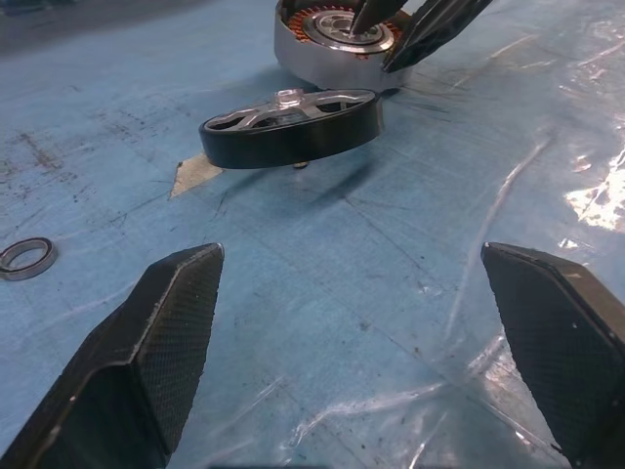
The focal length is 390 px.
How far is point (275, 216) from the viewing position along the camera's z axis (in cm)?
16.1

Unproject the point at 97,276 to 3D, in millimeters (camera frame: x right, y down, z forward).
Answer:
(-80, 15, 142)

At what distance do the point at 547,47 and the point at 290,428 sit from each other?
1.122 feet

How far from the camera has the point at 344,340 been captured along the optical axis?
0.115 metres

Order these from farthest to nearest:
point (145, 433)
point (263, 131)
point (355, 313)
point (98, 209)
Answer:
point (98, 209)
point (263, 131)
point (355, 313)
point (145, 433)

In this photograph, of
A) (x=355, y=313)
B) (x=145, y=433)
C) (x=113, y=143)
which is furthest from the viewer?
(x=113, y=143)

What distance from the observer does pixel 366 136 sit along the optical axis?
6.32 inches

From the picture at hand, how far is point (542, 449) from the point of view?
0.094 m

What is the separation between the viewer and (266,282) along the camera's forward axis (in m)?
0.134

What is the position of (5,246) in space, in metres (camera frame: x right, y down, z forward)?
(-0.128, 0.004, 0.157)

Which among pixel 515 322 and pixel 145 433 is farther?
pixel 515 322

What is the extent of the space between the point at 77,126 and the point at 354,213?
0.611ft

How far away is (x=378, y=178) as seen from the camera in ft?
0.582

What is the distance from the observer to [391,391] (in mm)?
105

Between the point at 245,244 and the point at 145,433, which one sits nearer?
the point at 145,433

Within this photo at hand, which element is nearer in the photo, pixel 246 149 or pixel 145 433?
pixel 145 433

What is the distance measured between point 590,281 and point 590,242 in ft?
0.299

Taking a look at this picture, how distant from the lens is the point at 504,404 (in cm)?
10.2

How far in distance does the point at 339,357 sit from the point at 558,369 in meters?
0.056

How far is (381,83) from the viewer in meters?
0.230

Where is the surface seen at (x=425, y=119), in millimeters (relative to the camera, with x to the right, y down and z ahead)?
(64, -66, 217)

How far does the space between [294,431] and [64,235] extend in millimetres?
128

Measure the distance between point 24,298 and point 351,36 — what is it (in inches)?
8.44
